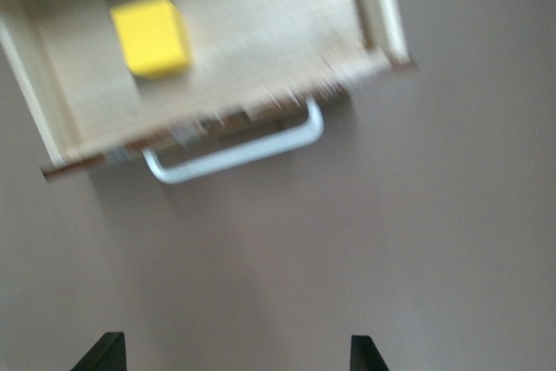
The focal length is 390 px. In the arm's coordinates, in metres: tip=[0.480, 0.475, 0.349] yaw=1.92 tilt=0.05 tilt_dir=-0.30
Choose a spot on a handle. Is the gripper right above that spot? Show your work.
Handle: at (235, 153)
Going straight down, the gripper lands at: (264, 207)
Gap right in the picture: about -0.024 m
Gap up in the picture: about 0.076 m
Picture right, in the arm's axes = (cos(yaw), sin(yaw)) = (cos(1.92), sin(1.92)) = (-0.342, 0.940)
Picture up, in the arm's axes = (-sin(yaw), cos(yaw)) = (-0.940, -0.342)
Move = gap right * picture right + gap up * picture up = -0.024 * (-0.342, 0.940) + 0.076 * (-0.940, -0.342) = (-0.063, -0.049) m
New position = tip + move = (0.480, 0.475) + (-0.063, -0.049) = (0.417, 0.426) m
Length of the move = sqrt((-0.063)^2 + (-0.049)^2) = 0.080 m
Lined up (within 0.02 m)? 0.080 >= 0.02, so no
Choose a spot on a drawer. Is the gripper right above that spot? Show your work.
Drawer: at (275, 16)
Going straight down, the gripper lands at: (264, 207)
Gap right in the picture: about 0.016 m
Gap up in the picture: about 0.204 m
Picture right, in the arm's axes = (cos(yaw), sin(yaw)) = (cos(1.92), sin(1.92)) = (-0.342, 0.940)
Picture up, in the arm's axes = (-sin(yaw), cos(yaw)) = (-0.940, -0.342)
Move = gap right * picture right + gap up * picture up = 0.016 * (-0.342, 0.940) + 0.204 * (-0.940, -0.342) = (-0.197, -0.055) m
New position = tip + move = (0.480, 0.475) + (-0.197, -0.055) = (0.283, 0.420) m
Length of the move = sqrt((-0.197)^2 + (-0.055)^2) = 0.205 m
Lined up (within 0.02 m)? 0.205 >= 0.02, so no
